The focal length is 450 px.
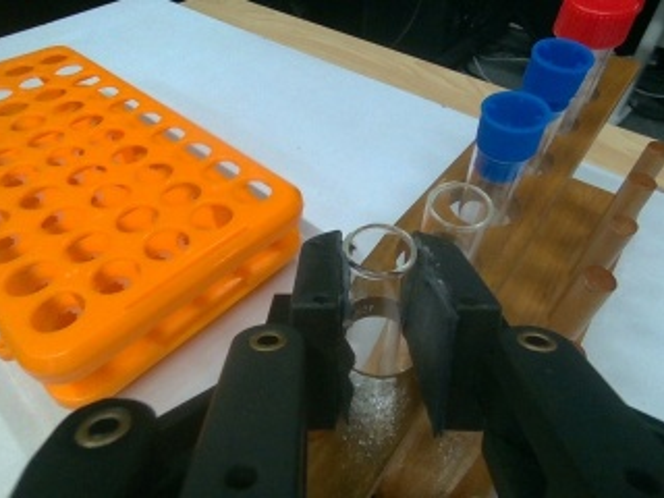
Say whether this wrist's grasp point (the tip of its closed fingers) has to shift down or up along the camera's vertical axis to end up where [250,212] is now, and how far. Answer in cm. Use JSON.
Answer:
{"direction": "up", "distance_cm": 2.4}

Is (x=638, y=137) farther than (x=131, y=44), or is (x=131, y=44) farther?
(x=131, y=44)

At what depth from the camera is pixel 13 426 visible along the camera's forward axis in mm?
177

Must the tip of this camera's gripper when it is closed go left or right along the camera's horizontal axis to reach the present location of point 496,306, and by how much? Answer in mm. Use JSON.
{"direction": "right", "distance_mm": 19}

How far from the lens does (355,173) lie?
28.8 cm

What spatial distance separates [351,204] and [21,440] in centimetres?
19.1

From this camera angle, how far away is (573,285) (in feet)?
0.461

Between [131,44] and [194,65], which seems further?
[131,44]

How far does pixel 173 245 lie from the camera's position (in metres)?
0.181

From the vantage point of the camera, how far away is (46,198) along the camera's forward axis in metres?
0.201

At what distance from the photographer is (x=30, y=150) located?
0.731 ft

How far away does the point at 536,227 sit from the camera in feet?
0.446

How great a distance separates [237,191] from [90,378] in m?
0.095

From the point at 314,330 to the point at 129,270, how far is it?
121mm

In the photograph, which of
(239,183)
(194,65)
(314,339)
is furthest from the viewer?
(194,65)

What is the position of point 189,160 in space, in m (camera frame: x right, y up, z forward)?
(-0.070, 0.043, 0.220)

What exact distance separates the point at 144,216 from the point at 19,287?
5.3 cm

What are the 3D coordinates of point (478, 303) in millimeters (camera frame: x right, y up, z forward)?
(24, -9, 75)

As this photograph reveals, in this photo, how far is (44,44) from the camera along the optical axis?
1.382 ft

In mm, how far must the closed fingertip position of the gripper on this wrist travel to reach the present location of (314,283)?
32

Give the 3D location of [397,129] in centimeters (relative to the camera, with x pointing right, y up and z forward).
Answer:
(4.6, 8.5, 32.1)

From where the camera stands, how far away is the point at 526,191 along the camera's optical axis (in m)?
0.143

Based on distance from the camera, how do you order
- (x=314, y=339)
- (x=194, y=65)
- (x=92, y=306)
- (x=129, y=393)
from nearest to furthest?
(x=314, y=339) → (x=92, y=306) → (x=129, y=393) → (x=194, y=65)

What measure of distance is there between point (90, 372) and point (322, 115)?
24.2 cm

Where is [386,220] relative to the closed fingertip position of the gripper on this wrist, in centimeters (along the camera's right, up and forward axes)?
(2.3, 2.4, 14.5)

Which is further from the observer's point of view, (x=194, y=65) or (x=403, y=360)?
(x=194, y=65)

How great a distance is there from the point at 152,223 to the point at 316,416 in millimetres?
137
